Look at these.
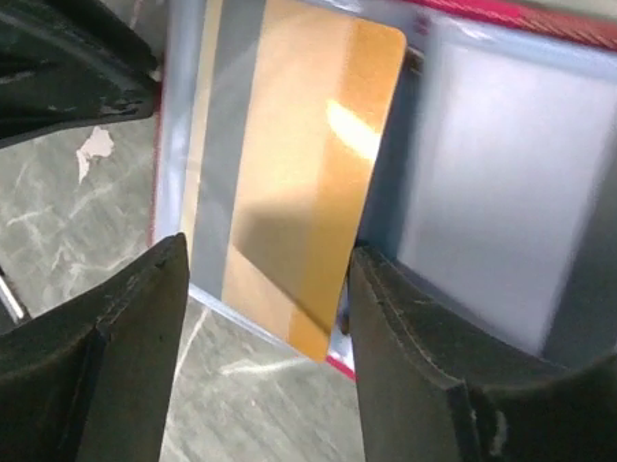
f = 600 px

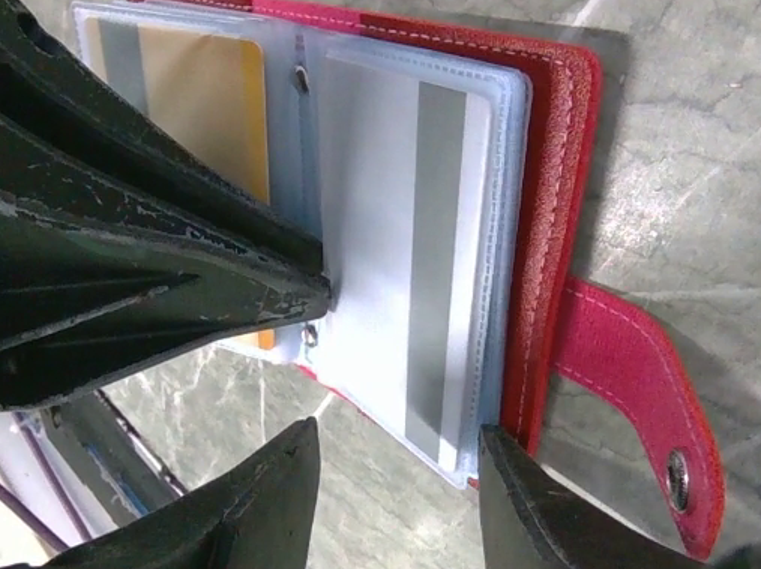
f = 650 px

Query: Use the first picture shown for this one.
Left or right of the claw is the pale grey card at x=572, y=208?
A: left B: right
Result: B
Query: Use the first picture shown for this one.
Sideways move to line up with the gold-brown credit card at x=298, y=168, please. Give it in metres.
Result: 0.009 meters to the right
